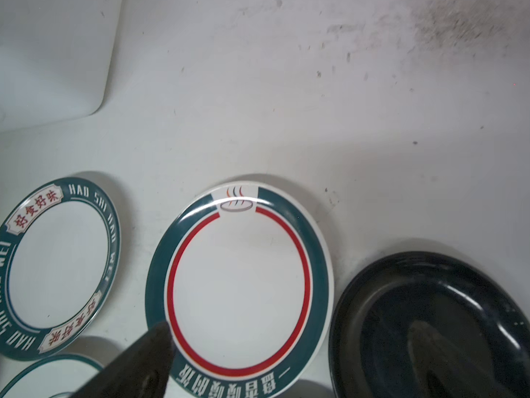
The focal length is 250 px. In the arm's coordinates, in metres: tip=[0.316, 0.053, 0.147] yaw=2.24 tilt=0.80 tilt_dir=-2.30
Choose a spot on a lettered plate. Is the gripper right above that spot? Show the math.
Lettered plate: pixel (238, 286)
Going straight down, the gripper lands at: (312, 306)
Gap right in the image ≈ -0.073 m
Gap up in the image ≈ 0.014 m
Image right, in the arm's axes = (cos(yaw), sin(yaw)) = (cos(2.24), sin(2.24)) = (-0.620, 0.784)
Image up, in the arm's axes = (-sin(yaw), cos(yaw)) = (-0.784, -0.620)
Move = gap right × image right + gap up × image up = -0.073 × (-0.620, 0.784) + 0.014 × (-0.784, -0.620) = (0.034, -0.066) m
Target = tip + move = (0.316, 0.053) + (0.034, -0.066) = (0.350, -0.013) m
Length of the move = √(0.034² + (-0.066)²) = 0.074 m
Lined up (within 0.02 m)? 0.074 ≥ 0.02, so no
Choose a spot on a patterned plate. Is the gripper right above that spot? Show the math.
Patterned plate: pixel (56, 376)
Going straight down, the gripper lands at: (312, 306)
Gap right in the image ≈ -0.250 m
Gap up in the image ≈ -0.064 m
Image right, in the arm's axes = (cos(yaw), sin(yaw)) = (cos(2.24), sin(2.24)) = (-0.620, 0.784)
Image up, in the arm's axes = (-sin(yaw), cos(yaw)) = (-0.784, -0.620)
Move = gap right × image right + gap up × image up = -0.250 × (-0.620, 0.784) + (-0.064) × (-0.784, -0.620) = (0.205, -0.156) m
Target = tip + move = (0.316, 0.053) + (0.205, -0.156) = (0.521, -0.103) m
Length of the move = √(0.205² + (-0.156)²) = 0.258 m
Lined up (within 0.02 m)? 0.258 ≥ 0.02, so no
